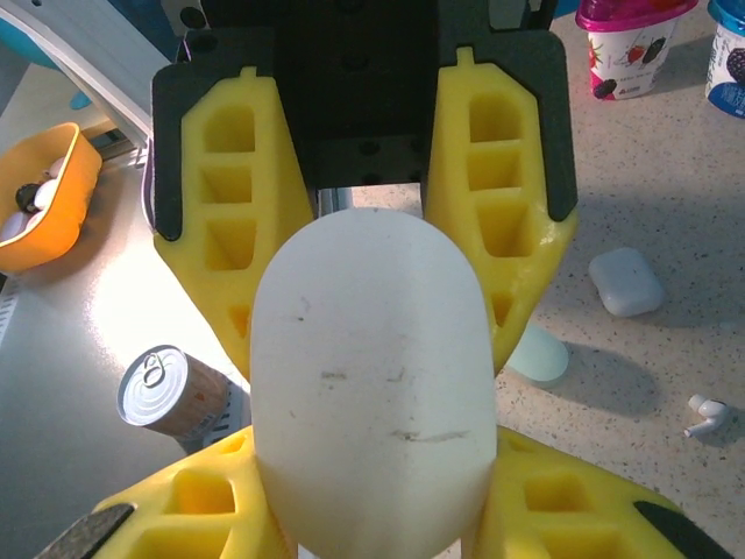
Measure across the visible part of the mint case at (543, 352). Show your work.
True size ≈ 4.2 cm
Edges: (528, 382), (553, 336)
Size in pixels = sqrt((553 - 528)^2 + (382 - 336)^2) = 52 px
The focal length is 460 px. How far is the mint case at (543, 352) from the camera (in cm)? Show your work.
Depth = focal length * true size / size in pixels = 460 * 4.2 / 52 = 37.2 cm
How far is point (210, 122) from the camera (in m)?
0.094
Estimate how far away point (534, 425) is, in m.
0.350
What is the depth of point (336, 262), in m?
0.076
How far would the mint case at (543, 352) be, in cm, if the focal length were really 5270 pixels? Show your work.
Depth = focal length * true size / size in pixels = 5270 * 4.2 / 52 = 425.7 cm
